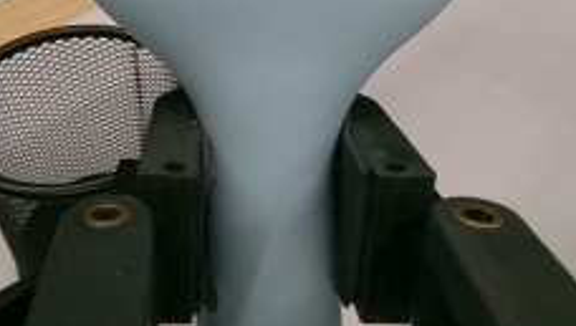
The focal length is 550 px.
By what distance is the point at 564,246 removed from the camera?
11.53 inches

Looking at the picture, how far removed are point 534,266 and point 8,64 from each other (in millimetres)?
201

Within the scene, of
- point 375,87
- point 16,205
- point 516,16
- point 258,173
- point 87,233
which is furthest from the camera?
point 516,16

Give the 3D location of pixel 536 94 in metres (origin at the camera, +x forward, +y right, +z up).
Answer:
(0.369, 0.158, 0.044)

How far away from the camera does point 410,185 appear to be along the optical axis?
8.1cm

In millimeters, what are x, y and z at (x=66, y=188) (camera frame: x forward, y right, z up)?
(162, -68, -8)

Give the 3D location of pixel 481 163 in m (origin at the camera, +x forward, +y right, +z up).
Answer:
(0.325, 0.108, 0.000)

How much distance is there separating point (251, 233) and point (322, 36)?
3.4 centimetres

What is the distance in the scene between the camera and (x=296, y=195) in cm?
9.1

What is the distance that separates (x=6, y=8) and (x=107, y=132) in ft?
0.79

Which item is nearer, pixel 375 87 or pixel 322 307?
pixel 322 307

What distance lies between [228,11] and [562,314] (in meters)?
0.05

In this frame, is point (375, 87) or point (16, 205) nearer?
point (16, 205)

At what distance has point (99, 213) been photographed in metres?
0.07

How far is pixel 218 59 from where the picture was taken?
0.08m

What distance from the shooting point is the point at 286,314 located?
0.290 ft

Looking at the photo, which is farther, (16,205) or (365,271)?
(16,205)

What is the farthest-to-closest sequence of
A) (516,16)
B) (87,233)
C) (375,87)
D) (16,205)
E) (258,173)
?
(516,16) → (375,87) → (16,205) → (258,173) → (87,233)

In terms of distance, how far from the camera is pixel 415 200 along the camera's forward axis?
0.267 feet

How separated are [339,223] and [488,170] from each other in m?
0.25

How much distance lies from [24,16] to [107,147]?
22.3cm

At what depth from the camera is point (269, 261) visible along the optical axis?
9.0 centimetres

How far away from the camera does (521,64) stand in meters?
0.39
